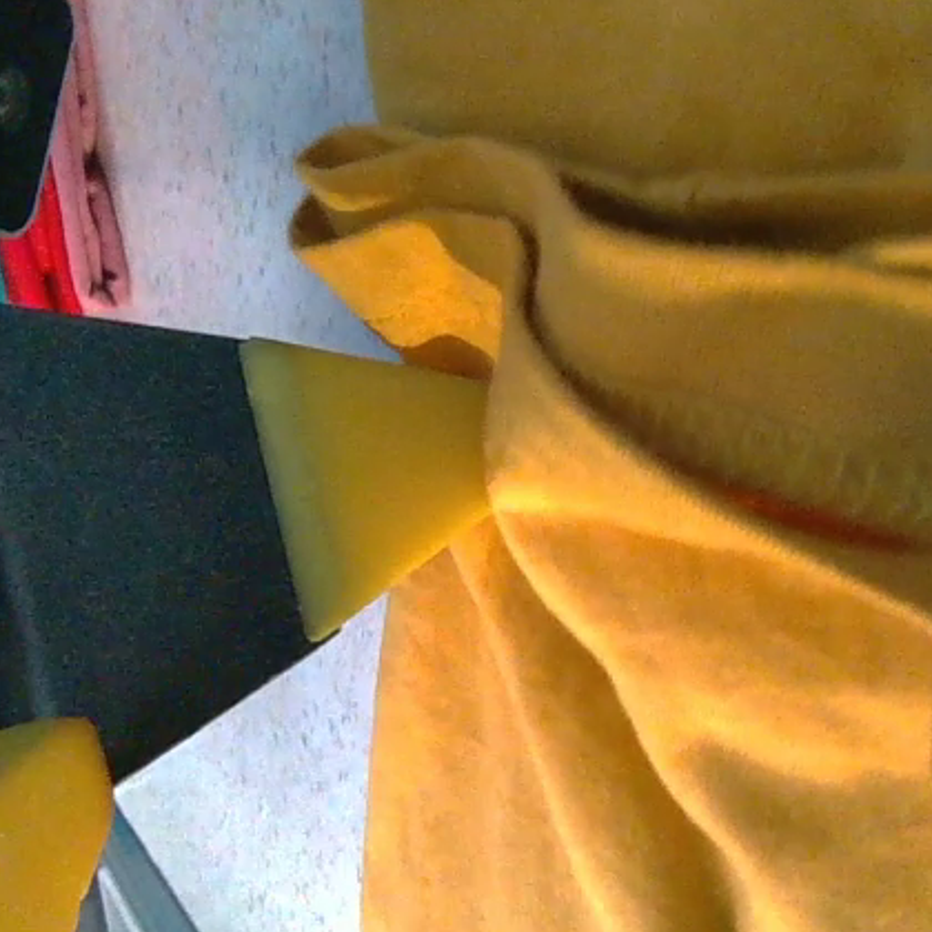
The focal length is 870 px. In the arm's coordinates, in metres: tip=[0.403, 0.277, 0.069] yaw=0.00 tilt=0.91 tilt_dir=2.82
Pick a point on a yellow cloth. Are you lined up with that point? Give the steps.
Yellow cloth: at (671, 700)
Going straight down, the gripper lands at: (677, 690)
Gap right in the image ~ -0.002 m
Gap up in the image ~ -0.002 m
Image right, in the arm's axes = (cos(yaw), sin(yaw)) = (cos(0.00), sin(0.00)) = (1.000, 0.000)
Image up, in the arm's axes = (-sin(yaw), cos(yaw)) = (0.000, 1.000)
Move = gap right * image right + gap up * image up = -0.002 * (1.000, 0.000) + (-0.002) * (0.000, 1.000) = (-0.002, -0.002) m
New position = tip + move = (0.403, 0.277) + (-0.002, -0.002) = (0.401, 0.275) m
Length of the move = sqrt((-0.002)**2 + (-0.002)**2) = 0.003 m
Lined up (within 0.02 m)? 0.003 < 0.02, so yes
